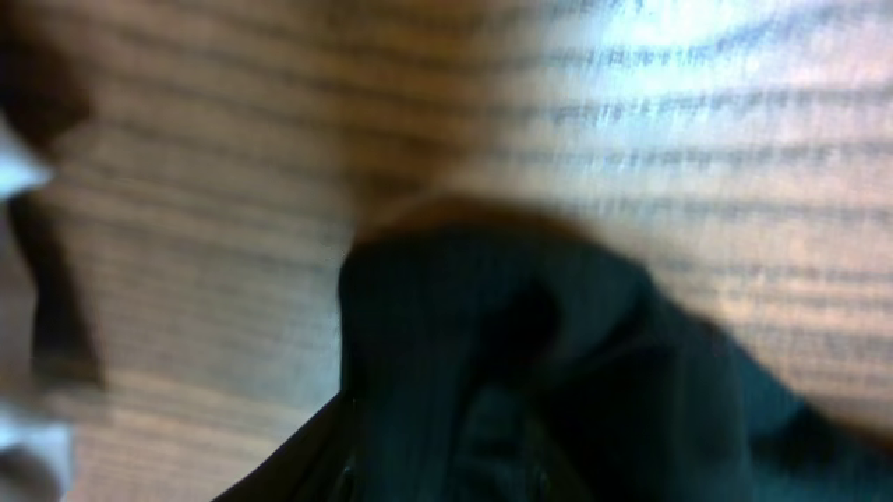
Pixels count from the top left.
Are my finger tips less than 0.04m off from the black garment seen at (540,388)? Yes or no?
Yes.
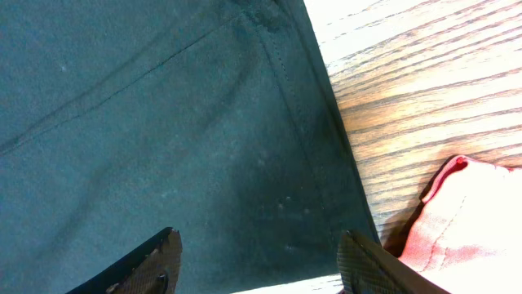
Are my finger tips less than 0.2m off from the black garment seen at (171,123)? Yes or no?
Yes.
